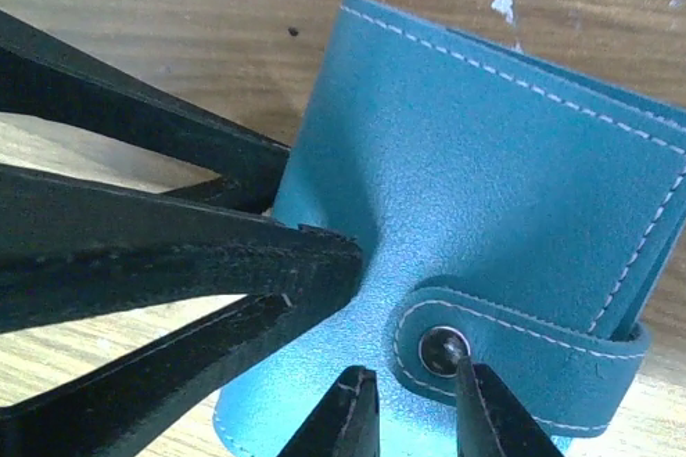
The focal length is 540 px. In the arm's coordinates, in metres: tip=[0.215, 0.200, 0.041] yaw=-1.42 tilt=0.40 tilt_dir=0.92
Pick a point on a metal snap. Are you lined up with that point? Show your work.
Metal snap: pixel (442, 345)
Going straight down, the gripper lands at: (425, 382)
Offset right in the image: about 0.003 m
Offset up in the image: about 0.007 m
Image right, in the arm's axes = (cos(yaw), sin(yaw)) = (cos(-1.42), sin(-1.42)) = (0.150, -0.989)
Image up, in the arm's axes = (-sin(yaw), cos(yaw)) = (0.989, 0.150)
Move = offset right * image right + offset up * image up = 0.003 * (0.150, -0.989) + 0.007 * (0.989, 0.150) = (0.007, -0.002) m
Target = tip + move = (0.215, 0.200) + (0.007, -0.002) = (0.222, 0.198) m
Distance to move = sqrt(0.007^2 + (-0.002)^2) = 0.007 m
Lined up (within 0.02 m)? 0.007 < 0.02, so yes
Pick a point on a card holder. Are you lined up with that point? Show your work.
Card holder: pixel (516, 193)
Going straight down, the gripper lands at: (425, 382)
Offset right in the image: about 0.015 m
Offset up in the image: about 0.034 m
Image right, in the arm's axes = (cos(yaw), sin(yaw)) = (cos(-1.42), sin(-1.42)) = (0.150, -0.989)
Image up, in the arm's axes = (-sin(yaw), cos(yaw)) = (0.989, 0.150)
Move = offset right * image right + offset up * image up = 0.015 * (0.150, -0.989) + 0.034 * (0.989, 0.150) = (0.036, -0.010) m
Target = tip + move = (0.215, 0.200) + (0.036, -0.010) = (0.251, 0.190) m
Distance to move = sqrt(0.036^2 + (-0.010)^2) = 0.037 m
Lined up (within 0.02 m)? 0.037 >= 0.02, so no
